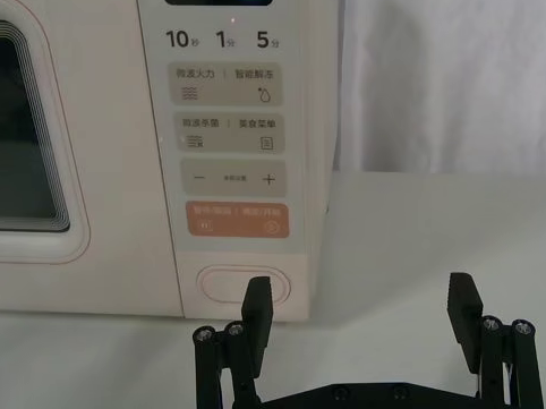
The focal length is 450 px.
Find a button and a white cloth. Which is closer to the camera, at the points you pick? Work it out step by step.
Button: at (202, 83), depth ≈ 22.8 cm
White cloth: at (525, 30), depth ≈ 54.0 cm
Compare the depths: 22.8 < 54.0
Answer: button
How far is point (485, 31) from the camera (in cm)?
54.4
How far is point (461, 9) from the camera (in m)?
0.54
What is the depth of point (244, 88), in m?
0.23
